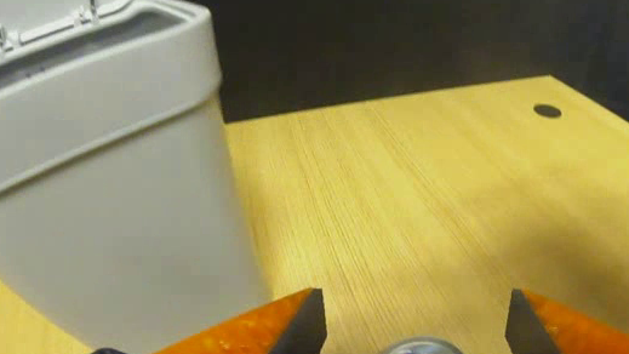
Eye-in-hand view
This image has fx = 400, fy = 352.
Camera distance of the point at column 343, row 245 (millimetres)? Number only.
457
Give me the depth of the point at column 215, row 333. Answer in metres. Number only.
0.117
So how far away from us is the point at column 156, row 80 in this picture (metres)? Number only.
0.199
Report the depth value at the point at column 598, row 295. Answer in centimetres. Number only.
32.8
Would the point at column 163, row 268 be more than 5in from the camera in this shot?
yes
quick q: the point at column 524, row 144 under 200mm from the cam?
no
